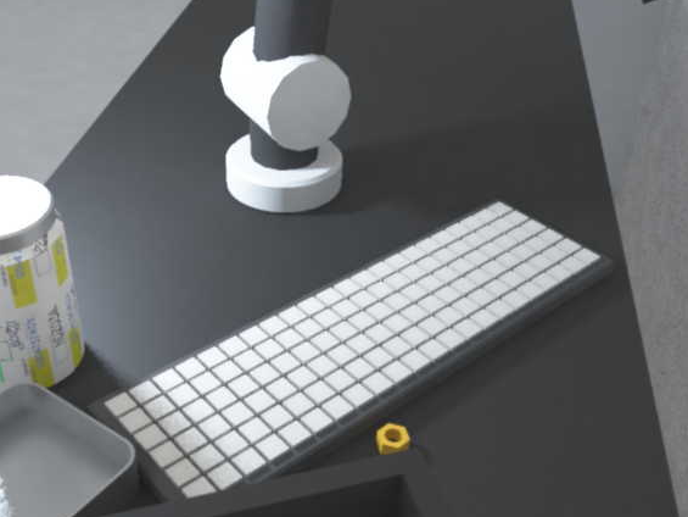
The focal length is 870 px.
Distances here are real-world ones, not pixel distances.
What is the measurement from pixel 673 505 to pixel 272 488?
330mm

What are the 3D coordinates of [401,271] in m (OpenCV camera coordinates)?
(0.047, 0.011, 0.726)

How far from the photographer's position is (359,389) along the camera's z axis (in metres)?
0.611

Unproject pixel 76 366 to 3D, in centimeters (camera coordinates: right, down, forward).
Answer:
(-19.7, 7.9, 62.9)

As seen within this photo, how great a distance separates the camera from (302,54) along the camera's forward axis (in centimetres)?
75.3

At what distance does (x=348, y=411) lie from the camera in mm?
593

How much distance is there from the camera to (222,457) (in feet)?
1.818

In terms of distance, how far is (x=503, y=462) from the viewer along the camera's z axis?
1.923 ft

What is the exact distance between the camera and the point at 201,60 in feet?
3.600

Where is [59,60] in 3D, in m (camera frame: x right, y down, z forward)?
(-0.857, -0.596, 2.589)

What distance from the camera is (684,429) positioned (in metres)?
1.344

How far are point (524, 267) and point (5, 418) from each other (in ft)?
1.393

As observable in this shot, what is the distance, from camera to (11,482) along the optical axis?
1.792ft

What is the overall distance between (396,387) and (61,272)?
246 mm

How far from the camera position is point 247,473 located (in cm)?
54.5
